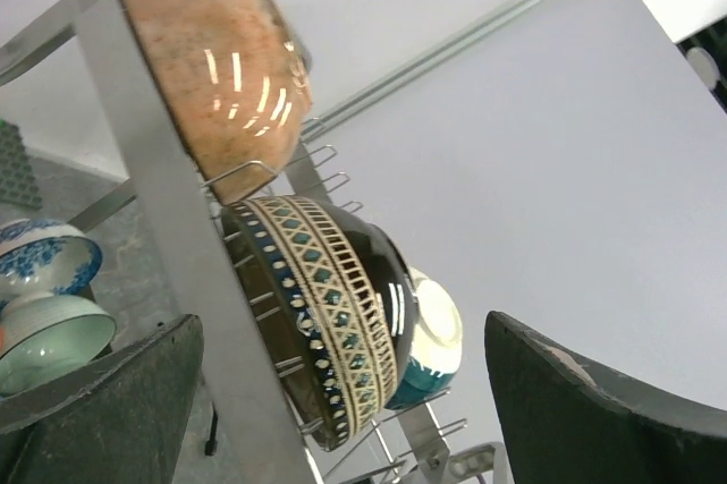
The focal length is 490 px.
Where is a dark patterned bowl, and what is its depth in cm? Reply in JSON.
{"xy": [313, 256], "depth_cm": 17.1}
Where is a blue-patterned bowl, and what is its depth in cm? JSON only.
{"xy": [43, 256], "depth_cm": 50.6}
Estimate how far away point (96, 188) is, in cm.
76.8
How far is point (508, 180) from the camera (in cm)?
87.2
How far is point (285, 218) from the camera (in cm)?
18.0
